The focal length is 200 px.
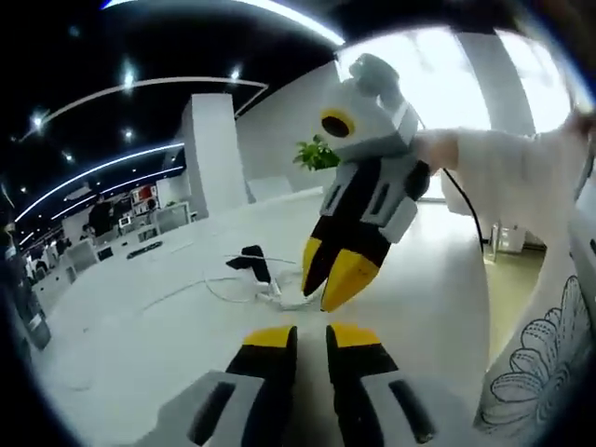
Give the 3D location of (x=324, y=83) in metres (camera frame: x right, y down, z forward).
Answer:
(0.220, -2.002, 2.013)

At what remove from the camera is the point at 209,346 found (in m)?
0.118

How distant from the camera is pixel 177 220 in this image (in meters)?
1.783

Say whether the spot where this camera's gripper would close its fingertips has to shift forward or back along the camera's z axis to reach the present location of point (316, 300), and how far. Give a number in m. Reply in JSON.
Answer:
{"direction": "forward", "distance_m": 0.034}

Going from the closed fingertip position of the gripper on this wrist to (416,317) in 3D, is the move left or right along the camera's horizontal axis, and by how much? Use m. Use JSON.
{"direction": "right", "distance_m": 0.075}

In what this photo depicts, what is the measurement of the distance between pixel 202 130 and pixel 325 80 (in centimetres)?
178.7

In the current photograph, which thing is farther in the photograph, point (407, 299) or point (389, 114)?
point (407, 299)

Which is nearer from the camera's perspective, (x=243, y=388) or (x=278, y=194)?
(x=243, y=388)

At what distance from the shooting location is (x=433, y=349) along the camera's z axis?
0.260 ft

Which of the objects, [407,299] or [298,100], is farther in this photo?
[298,100]

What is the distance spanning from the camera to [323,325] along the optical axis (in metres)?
0.127

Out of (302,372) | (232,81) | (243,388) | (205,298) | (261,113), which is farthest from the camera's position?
(261,113)

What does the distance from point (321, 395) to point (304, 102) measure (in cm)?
292.4

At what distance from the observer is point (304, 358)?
100mm

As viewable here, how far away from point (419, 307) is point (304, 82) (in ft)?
9.828

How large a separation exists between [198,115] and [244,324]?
295.5cm

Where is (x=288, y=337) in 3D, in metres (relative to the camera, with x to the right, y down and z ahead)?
(-0.009, 0.048, 0.083)

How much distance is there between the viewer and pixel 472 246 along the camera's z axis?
166 mm

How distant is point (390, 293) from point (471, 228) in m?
0.188

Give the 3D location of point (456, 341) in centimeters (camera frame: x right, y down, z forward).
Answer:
(8.6, 6.1, 7.6)

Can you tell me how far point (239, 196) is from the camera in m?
2.698

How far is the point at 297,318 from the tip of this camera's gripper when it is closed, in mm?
22

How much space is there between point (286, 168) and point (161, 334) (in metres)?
2.954

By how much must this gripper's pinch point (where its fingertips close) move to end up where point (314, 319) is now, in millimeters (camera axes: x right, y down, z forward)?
(7, 12, 10)

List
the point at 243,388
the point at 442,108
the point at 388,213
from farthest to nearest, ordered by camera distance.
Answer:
the point at 442,108 > the point at 388,213 > the point at 243,388

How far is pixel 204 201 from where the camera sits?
2.284m

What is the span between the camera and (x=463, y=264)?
0.144 meters
